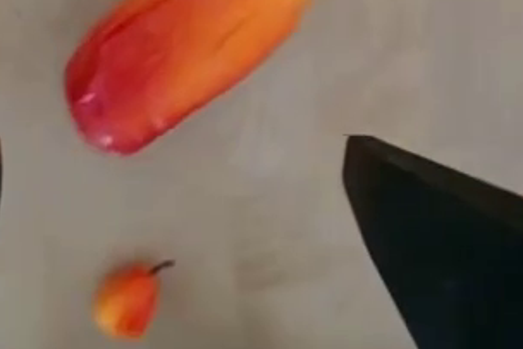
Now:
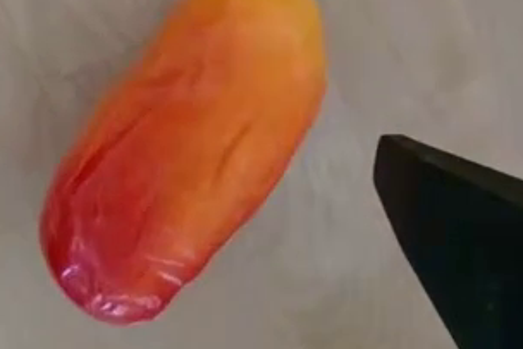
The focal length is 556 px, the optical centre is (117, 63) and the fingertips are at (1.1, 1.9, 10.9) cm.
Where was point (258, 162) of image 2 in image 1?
[241, 55]
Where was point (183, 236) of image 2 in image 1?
[177, 90]
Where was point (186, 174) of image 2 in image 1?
[192, 43]
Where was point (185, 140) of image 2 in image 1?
[195, 23]
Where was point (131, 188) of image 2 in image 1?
[149, 45]
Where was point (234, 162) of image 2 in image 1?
[226, 48]
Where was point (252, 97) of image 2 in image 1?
[249, 7]
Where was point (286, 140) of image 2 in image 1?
[265, 45]
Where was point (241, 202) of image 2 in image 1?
[224, 76]
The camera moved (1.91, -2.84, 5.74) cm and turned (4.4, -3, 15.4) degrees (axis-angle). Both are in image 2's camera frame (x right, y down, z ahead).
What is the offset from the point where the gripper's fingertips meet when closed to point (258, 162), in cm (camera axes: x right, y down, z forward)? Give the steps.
Same point in image 1: (241, 55)
Lens distortion: small
With the camera's turn undone = (241, 55) rotated by (-4.4, 3, -15.4) degrees = (271, 60)
Parallax in y = 60 − 162 = -102 px
Pixels from centre = 60 − 63 = -3 px
Depth = (focal length × move down − pixels from centre × move ahead) / parallax = (556 × (-2.84) − (-3) × 5.74) / (-102) = (-1579.04 − (-17.22)) / (-102) = -1561.82 / (-102) = 15.3 cm
Right of the camera = (x − centre x) × depth / focal length = (258 − 117) × 15.3 / 556 = 3.9 cm
Down from the camera = (y − centre y) × depth / focal length = (162 − 63) × 15.3 / 556 = 2.7 cm
Offset = (right, down, depth) − fingertips = (3.9, 2.7, 15.3) − (1.1, 1.9, 10.9) = (2.8, 0.8, 4.4) cm
If I closed now, would that point be between the fingertips? no
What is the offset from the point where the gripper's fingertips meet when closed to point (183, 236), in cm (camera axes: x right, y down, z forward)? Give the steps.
Same point in image 1: (177, 90)
Lens distortion: small
With the camera's turn undone = (177, 90) rotated by (-4.4, 3, -15.4) degrees = (218, 112)
Parallax in y = 112 − 236 = -124 px
Pixels from centre = 112 − 63 = 49 px
Depth = (focal length × move down − pixels from centre × move ahead) / parallax = (556 × (-2.84) − 49 × 5.74) / (-124) = (-1579.04 − 281.26) / (-124) = -1860.3 / (-124) = 15.0 cm
Right of the camera = (x − centre x) × depth / focal length = (183 − 117) × 15.0 / 556 = 1.8 cm
Down from the camera = (y − centre y) × depth / focal length = (236 − 63) × 15.0 / 556 = 4.7 cm
Offset = (right, down, depth) − fingertips = (1.8, 4.7, 15.0) − (1.1, 1.9, 10.9) = (0.7, 2.8, 4.1) cm
If I closed now, would that point be between the fingertips? no
